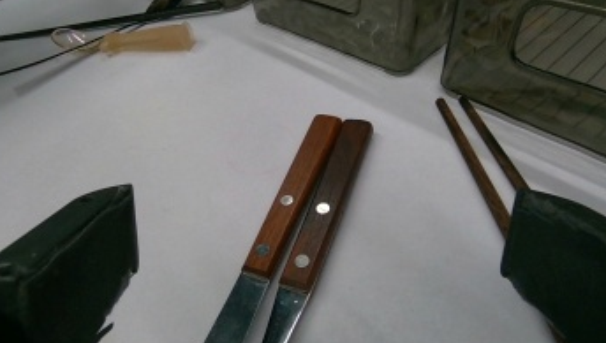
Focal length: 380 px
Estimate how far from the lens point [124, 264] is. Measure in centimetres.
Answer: It's roughly 8.1 centimetres from the lens.
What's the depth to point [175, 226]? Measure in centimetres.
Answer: 18.3 centimetres, roughly.
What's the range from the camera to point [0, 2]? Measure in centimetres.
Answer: 44.8 centimetres or so.
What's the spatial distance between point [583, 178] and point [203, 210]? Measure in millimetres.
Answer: About 174 millimetres.
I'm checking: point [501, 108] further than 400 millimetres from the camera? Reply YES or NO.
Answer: NO
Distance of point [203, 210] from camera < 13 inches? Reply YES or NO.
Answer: YES
